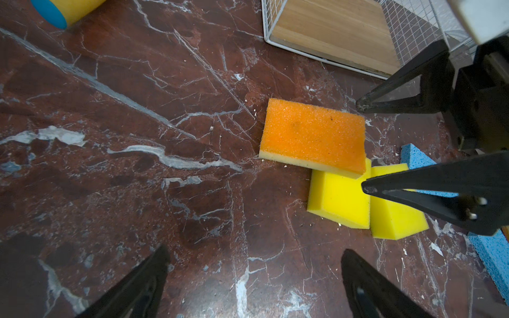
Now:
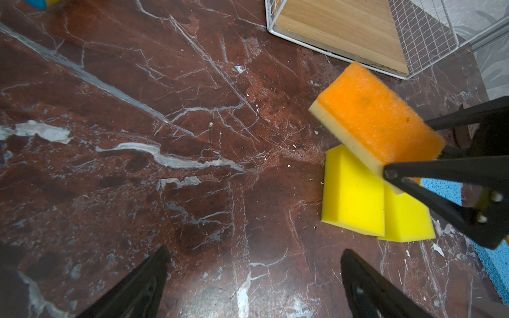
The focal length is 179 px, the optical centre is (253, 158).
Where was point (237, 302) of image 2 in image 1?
[236, 294]
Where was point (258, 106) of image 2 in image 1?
[255, 111]
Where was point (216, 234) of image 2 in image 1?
[216, 229]
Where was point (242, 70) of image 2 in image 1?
[240, 77]
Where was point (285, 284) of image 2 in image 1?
[281, 278]
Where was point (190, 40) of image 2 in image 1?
[192, 51]
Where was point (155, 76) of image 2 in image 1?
[161, 85]
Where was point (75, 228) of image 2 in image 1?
[88, 222]
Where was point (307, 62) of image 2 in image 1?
[303, 69]
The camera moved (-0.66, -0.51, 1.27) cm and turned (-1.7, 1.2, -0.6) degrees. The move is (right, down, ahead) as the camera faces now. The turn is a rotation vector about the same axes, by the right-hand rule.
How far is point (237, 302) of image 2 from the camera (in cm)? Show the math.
Same point in image 1: (236, 294)
Lens distortion: small, but non-square pixels can throw off triangulation
Depth ≈ 15.8 cm
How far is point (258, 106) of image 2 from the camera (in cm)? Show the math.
Same point in image 1: (255, 111)
Lens distortion: small
Corrected for the turn = (255, 111) rotated by (1.7, -1.2, 0.6) degrees = (252, 105)
Shift in x = 252 - 258 = -6 px, too small to triangulate
Depth ≈ 21.4 cm
